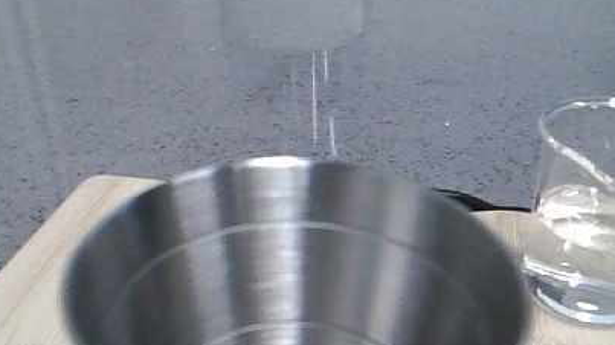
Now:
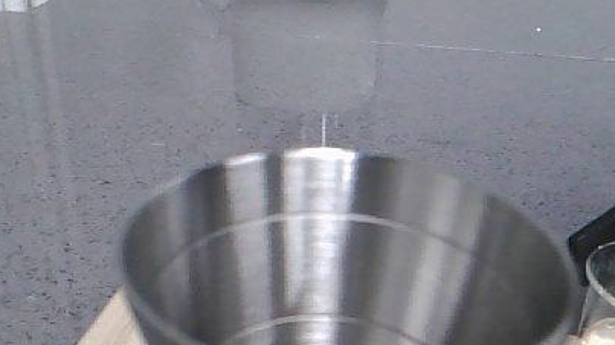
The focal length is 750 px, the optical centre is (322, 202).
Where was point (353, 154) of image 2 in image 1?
moved
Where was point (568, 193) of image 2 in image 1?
[547, 94]
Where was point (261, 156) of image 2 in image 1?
moved
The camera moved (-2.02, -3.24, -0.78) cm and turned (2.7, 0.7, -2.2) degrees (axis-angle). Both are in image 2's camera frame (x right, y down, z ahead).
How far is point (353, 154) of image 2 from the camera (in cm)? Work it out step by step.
Same point in image 1: it moved, so can't triangulate
Depth by eye: about 9.6 cm
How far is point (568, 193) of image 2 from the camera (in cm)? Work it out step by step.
Same point in image 1: (547, 94)
Lens distortion: small
Corrected for the turn = (547, 94) rotated by (-2.7, -0.7, 2.2) degrees = (539, 139)
Shift in y = 139 - 193 = -54 px
Pixels from centre = 139 - 202 = -63 px
Depth = (focal length * move down - pixels from centre * move ahead) / shift = (750 * (-3.24) - (-63) * (-0.78)) / (-54) = (-2430 - 49.14) / (-54) = -2479.14 / (-54) = 45.9 cm
